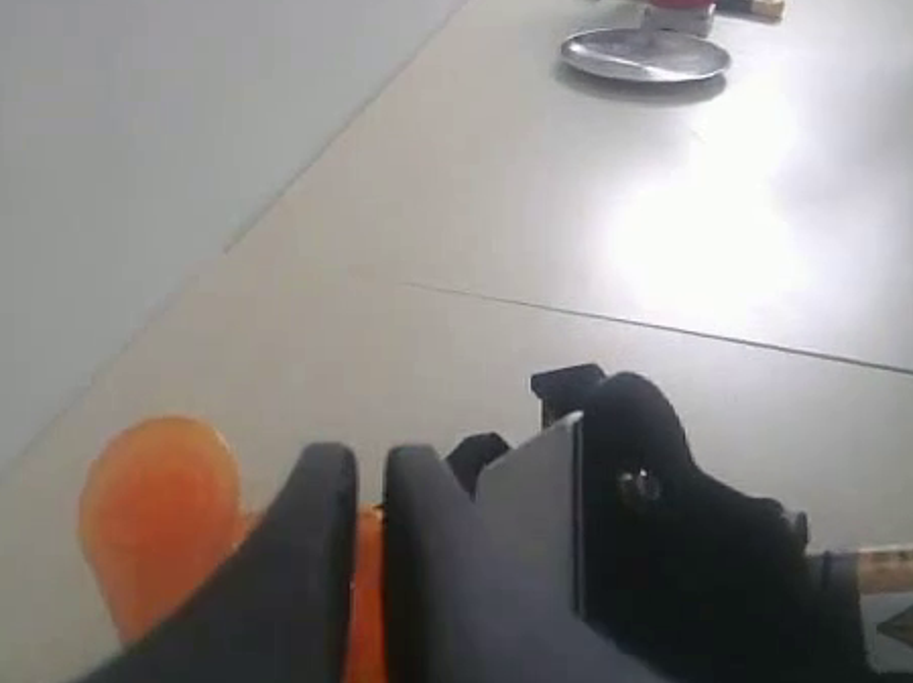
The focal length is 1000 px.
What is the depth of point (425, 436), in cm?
59.9
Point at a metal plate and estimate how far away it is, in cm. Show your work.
Position in the image: (613, 53)
Opposite edges: (562, 55), (728, 55)
Size in the image = 728 − 562 = 166 px
Actual size ≈ 18.8 cm
Distance = focal length × actual size / size in the image = 1000 × 18.8 / 166 = 113.3 cm
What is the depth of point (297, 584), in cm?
9.0
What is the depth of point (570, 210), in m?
0.84
